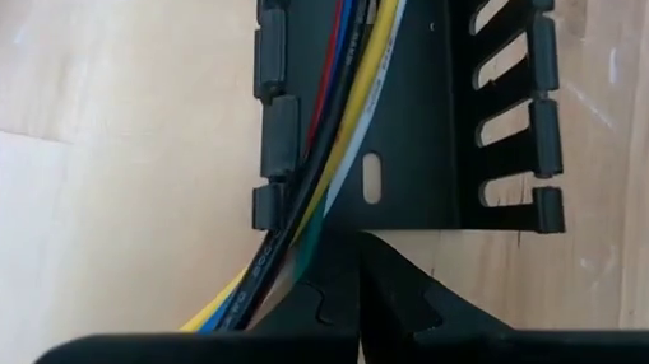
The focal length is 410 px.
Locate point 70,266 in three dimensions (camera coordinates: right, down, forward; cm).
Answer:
(-6.2, 2.1, 10.0)

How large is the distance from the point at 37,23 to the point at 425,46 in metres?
0.101

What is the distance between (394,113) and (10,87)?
0.321 feet

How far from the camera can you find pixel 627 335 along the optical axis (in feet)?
0.118

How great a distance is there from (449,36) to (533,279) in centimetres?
6.8

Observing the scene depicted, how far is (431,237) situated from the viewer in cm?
10.5

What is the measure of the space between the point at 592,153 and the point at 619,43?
3.0 cm

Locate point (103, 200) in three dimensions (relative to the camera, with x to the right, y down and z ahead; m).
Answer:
(-0.055, 0.005, 0.101)

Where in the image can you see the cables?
[352,108]

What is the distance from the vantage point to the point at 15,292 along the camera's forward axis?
99mm

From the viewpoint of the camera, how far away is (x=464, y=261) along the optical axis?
0.105 m

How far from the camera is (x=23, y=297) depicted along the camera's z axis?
0.324 ft

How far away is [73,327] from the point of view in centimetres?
9.9

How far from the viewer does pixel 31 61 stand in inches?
4.00

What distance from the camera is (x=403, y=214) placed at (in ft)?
0.348
